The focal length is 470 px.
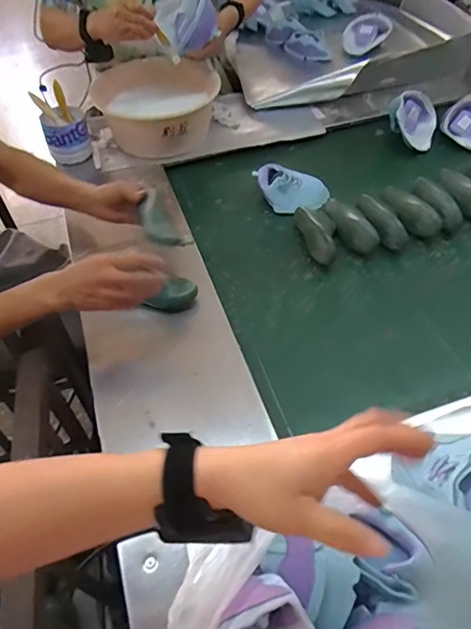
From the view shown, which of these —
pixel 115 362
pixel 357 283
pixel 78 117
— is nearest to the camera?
pixel 115 362

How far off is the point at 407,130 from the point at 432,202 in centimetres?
28.8

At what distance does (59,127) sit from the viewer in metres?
1.058

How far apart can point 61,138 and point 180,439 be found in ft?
3.183

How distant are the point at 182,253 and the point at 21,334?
0.350 m

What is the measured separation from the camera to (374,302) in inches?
35.19

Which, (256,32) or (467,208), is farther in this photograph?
(256,32)

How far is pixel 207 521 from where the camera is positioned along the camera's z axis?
326 mm

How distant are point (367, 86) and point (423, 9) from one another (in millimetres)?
501

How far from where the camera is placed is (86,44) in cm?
111.1

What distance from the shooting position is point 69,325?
0.756 meters

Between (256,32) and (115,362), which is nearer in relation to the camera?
(115,362)

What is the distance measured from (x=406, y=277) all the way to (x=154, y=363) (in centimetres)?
51.8

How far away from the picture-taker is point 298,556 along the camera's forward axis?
445 mm

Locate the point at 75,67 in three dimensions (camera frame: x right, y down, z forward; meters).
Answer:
(-0.425, -0.654, 1.250)

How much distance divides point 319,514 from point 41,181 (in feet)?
2.811

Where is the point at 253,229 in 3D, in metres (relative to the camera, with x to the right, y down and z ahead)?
(0.039, -0.185, 1.024)

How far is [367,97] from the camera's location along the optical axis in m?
1.334

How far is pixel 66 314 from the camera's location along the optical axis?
2.470ft

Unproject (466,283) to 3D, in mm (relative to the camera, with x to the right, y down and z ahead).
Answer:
(447, -59, 911)

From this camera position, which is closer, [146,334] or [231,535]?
[231,535]

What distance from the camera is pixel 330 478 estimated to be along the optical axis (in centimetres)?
29.7

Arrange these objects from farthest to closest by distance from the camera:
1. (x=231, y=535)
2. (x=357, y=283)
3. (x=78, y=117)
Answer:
1. (x=78, y=117)
2. (x=357, y=283)
3. (x=231, y=535)
